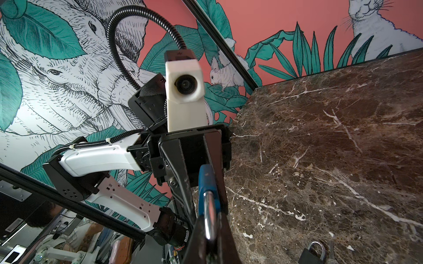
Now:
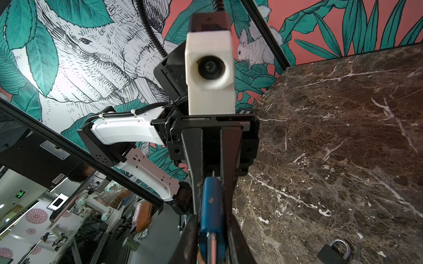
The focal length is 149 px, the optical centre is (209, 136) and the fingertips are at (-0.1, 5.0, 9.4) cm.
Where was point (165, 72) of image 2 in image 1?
[138, 102]
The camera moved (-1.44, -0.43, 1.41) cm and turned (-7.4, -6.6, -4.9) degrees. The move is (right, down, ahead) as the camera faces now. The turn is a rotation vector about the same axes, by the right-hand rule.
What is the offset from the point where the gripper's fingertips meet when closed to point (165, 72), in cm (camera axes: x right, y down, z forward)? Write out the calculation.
Match in image 1: (138, 102)
Lens distortion: small
Corrected for the turn = (138, 102) rotated by (7.4, 6.6, 4.9) degrees = (160, 78)
Shift in y = 78 − 72 = 6 px, too small to triangulate
Depth by eye ≈ 20.3 cm
Right of the camera ≈ -6.1 cm
Down from the camera ≈ -8.3 cm
Offset = (right, down, depth) − fingertips = (-6.1, -8.3, 20.3) − (-0.1, 5.0, 9.4) = (-6.0, -13.3, 10.9) cm
Between the fingers? no
